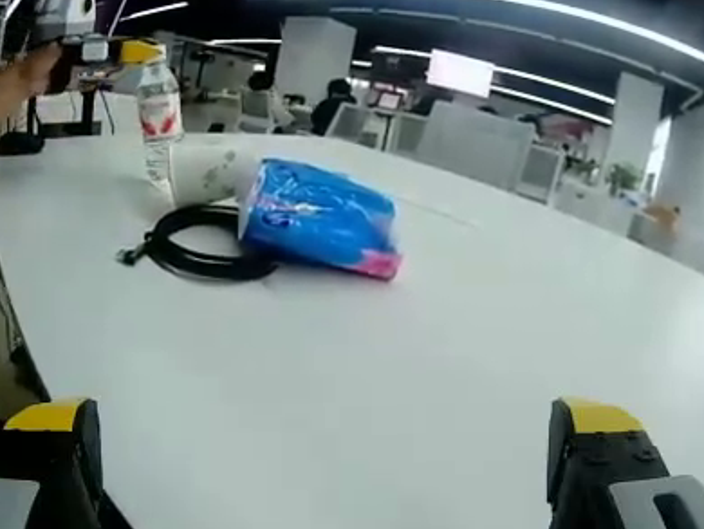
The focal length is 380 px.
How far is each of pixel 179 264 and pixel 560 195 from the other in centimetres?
313.1

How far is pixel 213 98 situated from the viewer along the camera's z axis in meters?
4.757

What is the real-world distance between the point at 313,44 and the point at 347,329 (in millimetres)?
5576

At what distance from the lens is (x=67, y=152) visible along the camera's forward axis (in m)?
0.516

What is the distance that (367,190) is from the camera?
0.354 metres

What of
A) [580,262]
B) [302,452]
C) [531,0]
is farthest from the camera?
[531,0]

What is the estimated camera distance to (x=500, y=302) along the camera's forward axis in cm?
34.7

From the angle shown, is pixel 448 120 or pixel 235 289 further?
pixel 448 120

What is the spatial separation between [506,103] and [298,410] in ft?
19.252

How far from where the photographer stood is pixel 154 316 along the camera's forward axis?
0.213m

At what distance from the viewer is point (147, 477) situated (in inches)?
4.67

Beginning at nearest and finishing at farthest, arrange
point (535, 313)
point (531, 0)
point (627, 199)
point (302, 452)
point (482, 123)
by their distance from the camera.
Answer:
point (302, 452) → point (535, 313) → point (482, 123) → point (627, 199) → point (531, 0)

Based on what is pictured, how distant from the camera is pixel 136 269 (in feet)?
0.832

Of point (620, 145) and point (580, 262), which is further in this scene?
point (620, 145)

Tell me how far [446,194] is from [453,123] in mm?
916

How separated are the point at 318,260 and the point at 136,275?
14.5cm

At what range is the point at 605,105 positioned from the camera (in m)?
4.561

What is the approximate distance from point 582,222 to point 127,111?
236.8 cm

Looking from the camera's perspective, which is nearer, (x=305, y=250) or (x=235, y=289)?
(x=235, y=289)

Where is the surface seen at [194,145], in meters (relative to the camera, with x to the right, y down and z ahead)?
(-0.157, -0.119, 0.345)

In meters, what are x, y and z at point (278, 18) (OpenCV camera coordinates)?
(-1.012, -3.625, 4.734)

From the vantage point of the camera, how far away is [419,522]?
0.430 feet

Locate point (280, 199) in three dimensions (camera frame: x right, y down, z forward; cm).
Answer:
(-5.8, -5.3, 30.4)
